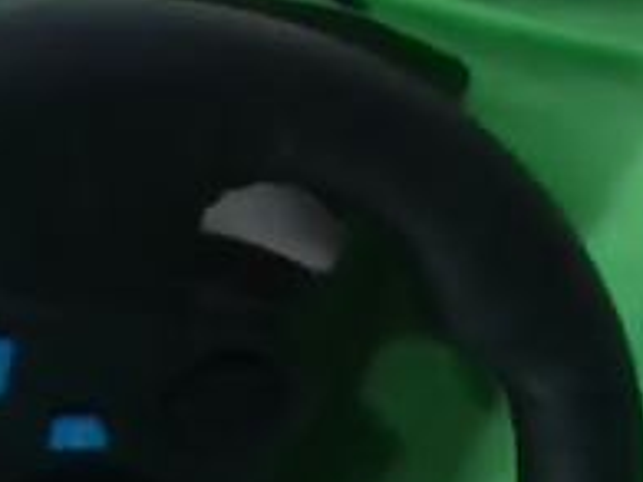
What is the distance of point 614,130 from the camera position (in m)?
0.430

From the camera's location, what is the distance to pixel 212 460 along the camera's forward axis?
0.320 m

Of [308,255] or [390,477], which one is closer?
[308,255]

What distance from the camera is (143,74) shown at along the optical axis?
26.4cm

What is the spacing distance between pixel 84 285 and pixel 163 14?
56 millimetres

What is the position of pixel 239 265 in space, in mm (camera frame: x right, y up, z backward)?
(-20, -6, -362)

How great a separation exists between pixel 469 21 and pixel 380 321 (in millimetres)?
96

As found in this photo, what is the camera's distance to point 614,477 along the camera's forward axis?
0.339m

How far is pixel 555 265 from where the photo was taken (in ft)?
1.030

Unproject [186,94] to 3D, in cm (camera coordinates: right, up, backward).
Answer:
(-2.5, 2.7, -26.9)

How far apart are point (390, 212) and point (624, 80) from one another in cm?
15.4

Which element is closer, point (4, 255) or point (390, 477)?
point (4, 255)

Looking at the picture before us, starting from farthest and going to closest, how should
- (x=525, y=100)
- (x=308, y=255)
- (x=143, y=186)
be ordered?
(x=525, y=100)
(x=308, y=255)
(x=143, y=186)

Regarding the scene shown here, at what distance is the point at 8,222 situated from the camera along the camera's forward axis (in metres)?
0.270

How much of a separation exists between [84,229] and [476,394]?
204 mm

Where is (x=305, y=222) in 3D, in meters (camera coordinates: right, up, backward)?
(-0.004, 0.004, -0.351)

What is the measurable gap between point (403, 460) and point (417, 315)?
0.045 m

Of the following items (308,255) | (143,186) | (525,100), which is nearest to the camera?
(143,186)

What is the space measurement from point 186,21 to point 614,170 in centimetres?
19.7

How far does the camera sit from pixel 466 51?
44.2 cm

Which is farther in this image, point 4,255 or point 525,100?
point 525,100

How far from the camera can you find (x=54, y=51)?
0.850ft

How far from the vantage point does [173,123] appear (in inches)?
10.63
